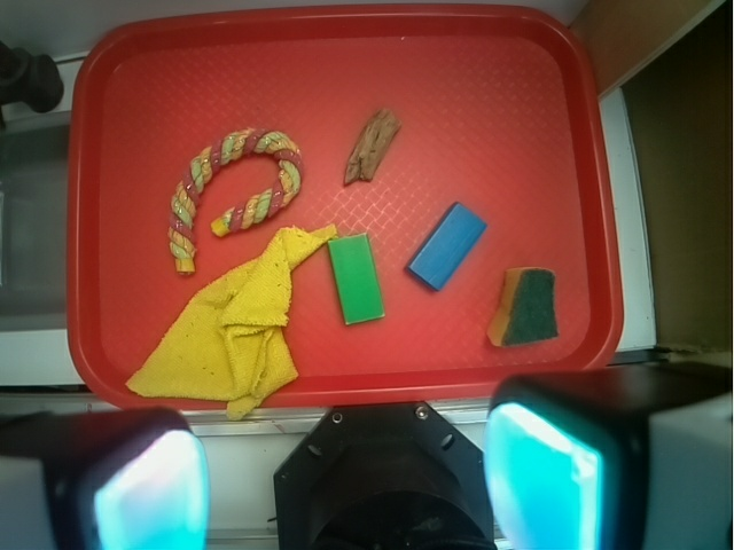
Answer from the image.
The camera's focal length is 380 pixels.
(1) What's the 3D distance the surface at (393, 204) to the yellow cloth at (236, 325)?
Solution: 141 millimetres
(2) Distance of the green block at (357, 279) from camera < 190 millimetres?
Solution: No
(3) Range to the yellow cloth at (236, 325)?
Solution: 252 millimetres
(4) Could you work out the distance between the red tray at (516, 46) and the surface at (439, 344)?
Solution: 247 millimetres
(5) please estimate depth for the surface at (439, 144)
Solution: 285 millimetres
